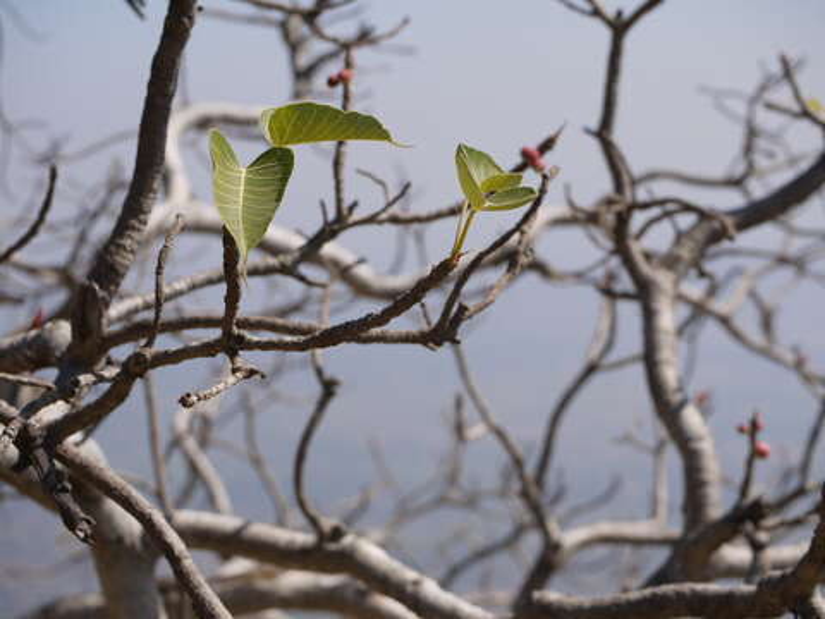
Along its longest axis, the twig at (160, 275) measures 9 centimeters.
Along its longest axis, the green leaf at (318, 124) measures 8 centimeters.
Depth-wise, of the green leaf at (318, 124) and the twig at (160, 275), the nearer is the green leaf.
